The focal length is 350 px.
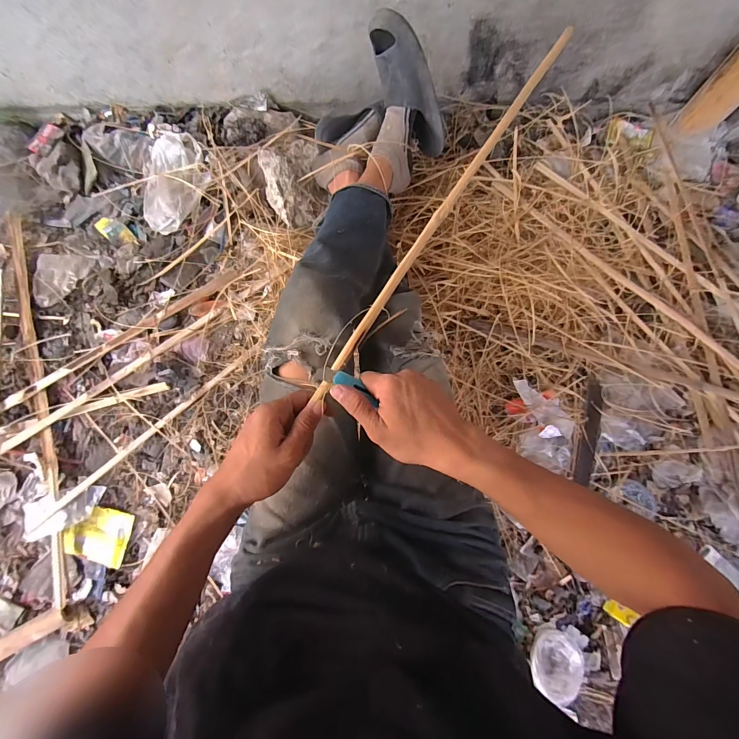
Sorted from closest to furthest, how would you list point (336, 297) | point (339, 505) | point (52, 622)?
point (339, 505) → point (336, 297) → point (52, 622)

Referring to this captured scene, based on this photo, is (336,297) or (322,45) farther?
(322,45)

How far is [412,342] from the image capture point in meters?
0.590

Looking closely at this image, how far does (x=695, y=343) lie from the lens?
0.786m

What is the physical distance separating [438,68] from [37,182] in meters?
1.053

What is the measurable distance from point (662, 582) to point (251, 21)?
3.738ft

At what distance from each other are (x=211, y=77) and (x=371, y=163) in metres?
0.483

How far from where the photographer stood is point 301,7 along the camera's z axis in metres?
0.730

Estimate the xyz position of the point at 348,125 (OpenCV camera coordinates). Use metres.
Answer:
(-0.049, -0.556, 0.806)

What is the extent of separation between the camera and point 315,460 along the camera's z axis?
0.468m

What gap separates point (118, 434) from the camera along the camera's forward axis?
0.780 metres

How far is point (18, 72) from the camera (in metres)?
0.819

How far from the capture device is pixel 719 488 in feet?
2.335

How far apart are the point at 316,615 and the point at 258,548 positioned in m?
0.118

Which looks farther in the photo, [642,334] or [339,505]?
[642,334]

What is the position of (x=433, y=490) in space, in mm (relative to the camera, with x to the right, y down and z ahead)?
(84, 158, 463)

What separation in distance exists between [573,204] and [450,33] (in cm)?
47.2

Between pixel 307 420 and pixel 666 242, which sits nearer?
pixel 307 420

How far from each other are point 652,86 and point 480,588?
4.014ft

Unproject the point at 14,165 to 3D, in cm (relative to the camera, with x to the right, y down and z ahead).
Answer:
(-91.5, -52.6, 91.1)

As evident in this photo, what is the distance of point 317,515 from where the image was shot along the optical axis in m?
0.449

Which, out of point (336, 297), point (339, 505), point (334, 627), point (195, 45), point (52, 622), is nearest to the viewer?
point (334, 627)

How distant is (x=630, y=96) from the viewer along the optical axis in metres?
0.910
